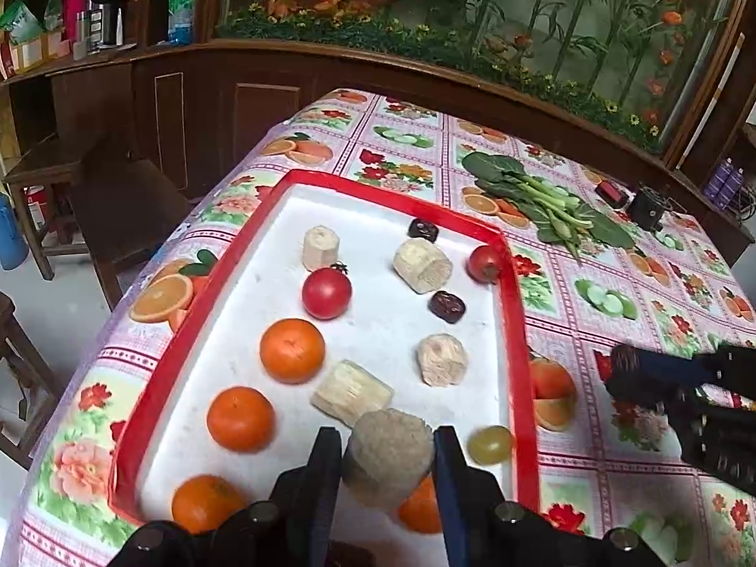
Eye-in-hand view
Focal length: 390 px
Prompt: If the green grape seen at <489, 445> is tapped gently on its left side as the camera sees it, so it shifts a bit, are the tomato seen at <327, 286> and the green grape seen at <489, 445> further apart or closer together afterwards?
A. closer together
B. further apart
Response: B

Prompt: Reading the objects left to right like words in a sentence, does the tomato seen at <327, 286> come before or after the green grape seen at <489, 445>?
A. before
B. after
Response: A

Prompt: For someone facing the lens head-on, which arm, left or right, would have to reach across their body to touch the red-rimmed white tray seen at <254, 286>?
A. left
B. right
Response: A

